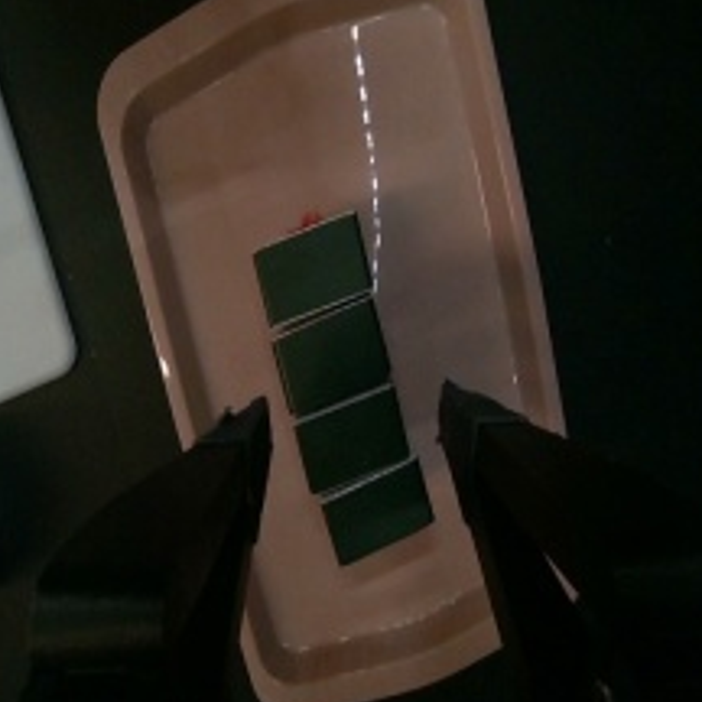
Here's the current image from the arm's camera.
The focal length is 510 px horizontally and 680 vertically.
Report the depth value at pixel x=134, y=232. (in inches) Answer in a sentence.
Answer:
Pixel x=134, y=232 appears at a camera distance of 7.6 inches.
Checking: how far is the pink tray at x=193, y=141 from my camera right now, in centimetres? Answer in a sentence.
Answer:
From where the picture was taken, the pink tray at x=193, y=141 is about 19.7 centimetres away.
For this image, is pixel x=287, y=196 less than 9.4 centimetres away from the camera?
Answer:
No
